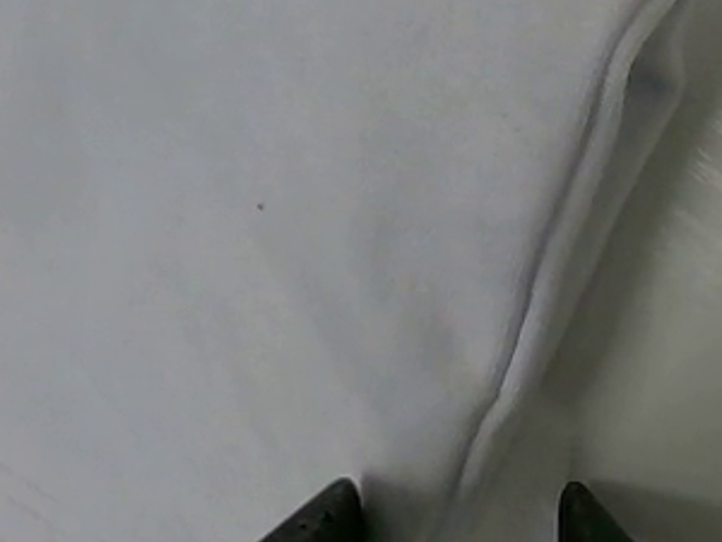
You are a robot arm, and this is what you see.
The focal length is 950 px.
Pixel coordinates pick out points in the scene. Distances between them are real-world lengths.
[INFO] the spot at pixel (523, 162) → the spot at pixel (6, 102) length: 12 cm.
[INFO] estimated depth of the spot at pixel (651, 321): 13 cm.
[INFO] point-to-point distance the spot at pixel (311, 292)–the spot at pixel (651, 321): 5 cm.
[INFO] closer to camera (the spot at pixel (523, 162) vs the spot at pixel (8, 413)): The spot at pixel (523, 162).
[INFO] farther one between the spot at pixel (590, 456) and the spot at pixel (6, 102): The spot at pixel (6, 102).
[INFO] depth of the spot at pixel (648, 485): 13 cm.
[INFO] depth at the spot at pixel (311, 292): 15 cm.
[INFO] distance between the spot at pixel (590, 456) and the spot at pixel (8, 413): 15 cm.
